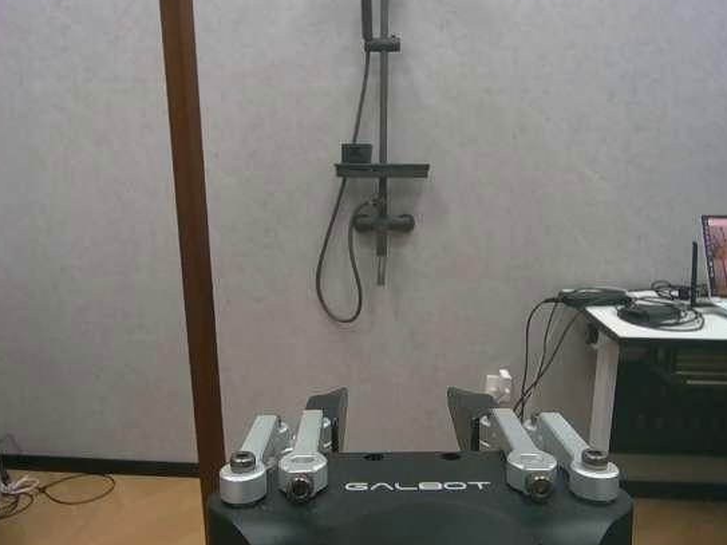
the rack post near x=190, y=225 vs point x=24, y=66 farther - point x=24, y=66
